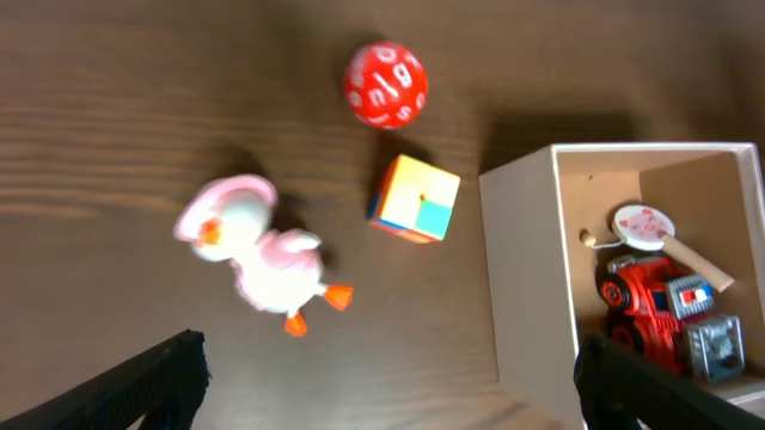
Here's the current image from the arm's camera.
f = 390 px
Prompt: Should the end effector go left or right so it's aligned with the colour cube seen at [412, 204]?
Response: right

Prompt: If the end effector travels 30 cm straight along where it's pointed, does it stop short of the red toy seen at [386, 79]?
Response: no

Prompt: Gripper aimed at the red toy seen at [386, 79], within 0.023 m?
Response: no

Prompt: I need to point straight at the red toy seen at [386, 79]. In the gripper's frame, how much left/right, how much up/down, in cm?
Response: 0.1 cm right; 3.9 cm up

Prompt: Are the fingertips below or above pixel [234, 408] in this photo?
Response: above

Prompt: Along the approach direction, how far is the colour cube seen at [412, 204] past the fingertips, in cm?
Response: 18.0 cm

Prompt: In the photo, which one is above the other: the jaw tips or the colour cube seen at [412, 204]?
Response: the colour cube seen at [412, 204]

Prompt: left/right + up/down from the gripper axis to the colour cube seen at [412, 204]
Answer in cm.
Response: 1.9 cm right; 4.2 cm down

